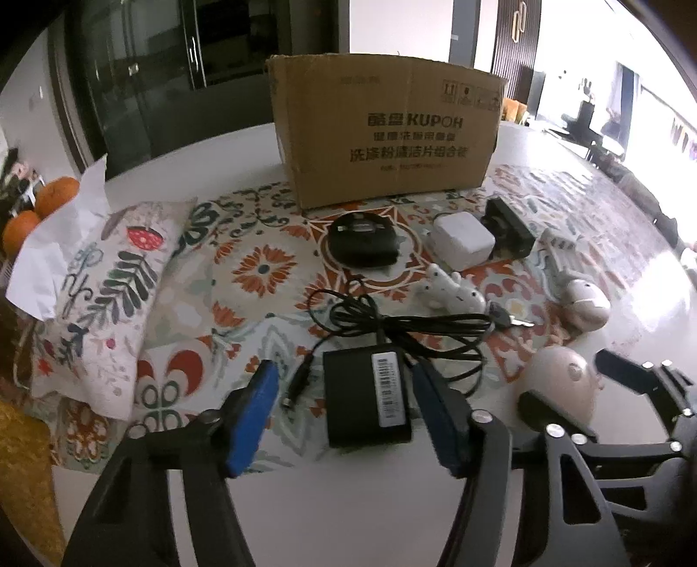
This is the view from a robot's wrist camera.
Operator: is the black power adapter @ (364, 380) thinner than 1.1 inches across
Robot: No
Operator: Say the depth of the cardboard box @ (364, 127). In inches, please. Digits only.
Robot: 7.6
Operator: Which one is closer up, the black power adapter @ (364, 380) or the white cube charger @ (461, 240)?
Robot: black power adapter
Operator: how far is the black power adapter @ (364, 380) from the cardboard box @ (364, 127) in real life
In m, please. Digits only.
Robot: 0.197
